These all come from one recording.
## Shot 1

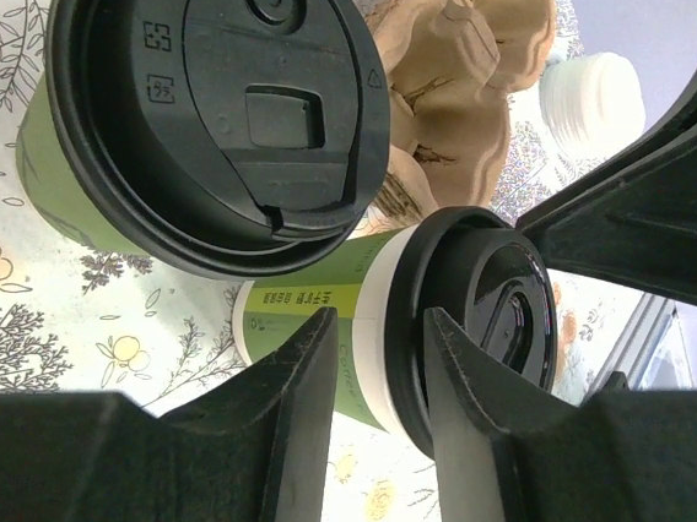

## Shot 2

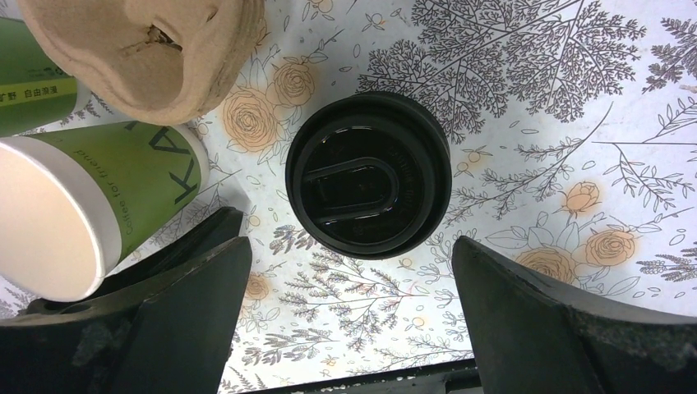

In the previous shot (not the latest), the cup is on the right.
